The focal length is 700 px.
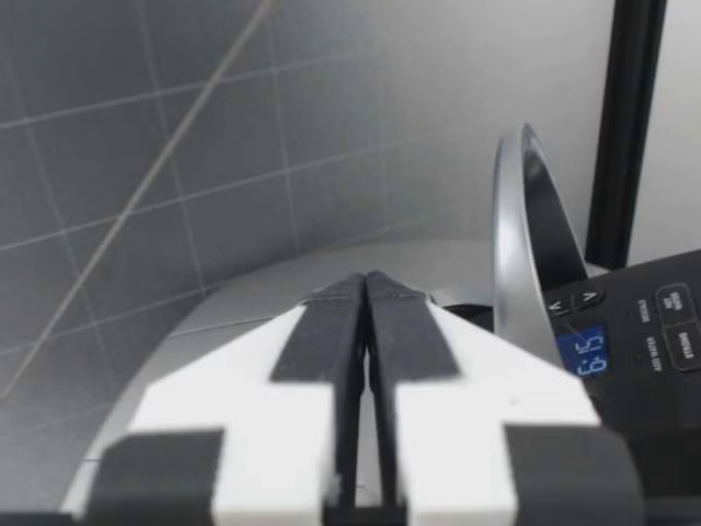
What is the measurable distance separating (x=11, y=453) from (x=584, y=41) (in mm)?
349

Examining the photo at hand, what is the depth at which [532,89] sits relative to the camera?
0.373 m

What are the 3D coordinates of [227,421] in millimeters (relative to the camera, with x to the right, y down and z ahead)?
(-13, 14, 62)

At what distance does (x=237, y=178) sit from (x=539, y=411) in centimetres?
26.3

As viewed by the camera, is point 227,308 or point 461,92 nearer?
point 227,308

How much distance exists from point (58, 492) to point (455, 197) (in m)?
0.249

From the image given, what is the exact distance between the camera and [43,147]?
0.268 meters

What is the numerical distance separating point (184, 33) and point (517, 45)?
169mm

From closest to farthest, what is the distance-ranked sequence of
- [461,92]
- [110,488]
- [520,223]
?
[110,488]
[520,223]
[461,92]

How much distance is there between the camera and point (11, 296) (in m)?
0.285

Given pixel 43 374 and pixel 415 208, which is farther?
pixel 415 208

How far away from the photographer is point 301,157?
323 mm

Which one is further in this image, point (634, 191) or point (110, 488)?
point (634, 191)

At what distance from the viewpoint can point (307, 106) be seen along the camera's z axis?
1.029ft

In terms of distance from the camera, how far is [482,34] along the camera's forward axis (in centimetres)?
34.3

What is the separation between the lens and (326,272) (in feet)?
1.033

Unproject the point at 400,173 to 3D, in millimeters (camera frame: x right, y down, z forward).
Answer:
(14, -44, 356)

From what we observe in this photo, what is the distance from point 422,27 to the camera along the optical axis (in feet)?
1.068

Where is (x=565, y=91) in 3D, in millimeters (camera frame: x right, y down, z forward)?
(106, -92, 383)

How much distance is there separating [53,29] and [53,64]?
0.013 meters

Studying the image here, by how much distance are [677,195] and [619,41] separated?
12.4cm

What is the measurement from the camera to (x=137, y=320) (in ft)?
1.040

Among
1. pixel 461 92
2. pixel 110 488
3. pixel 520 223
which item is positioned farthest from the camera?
pixel 461 92
